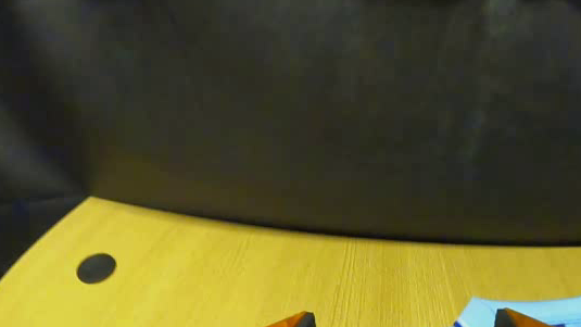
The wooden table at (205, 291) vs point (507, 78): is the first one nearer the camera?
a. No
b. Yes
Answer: a
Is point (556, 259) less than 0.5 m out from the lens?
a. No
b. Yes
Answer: b
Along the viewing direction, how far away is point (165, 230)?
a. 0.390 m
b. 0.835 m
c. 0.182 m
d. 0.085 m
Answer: a
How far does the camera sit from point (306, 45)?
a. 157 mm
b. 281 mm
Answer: b
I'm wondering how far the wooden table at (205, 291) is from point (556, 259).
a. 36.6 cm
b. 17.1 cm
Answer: a
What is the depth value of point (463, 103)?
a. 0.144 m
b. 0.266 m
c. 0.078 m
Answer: b
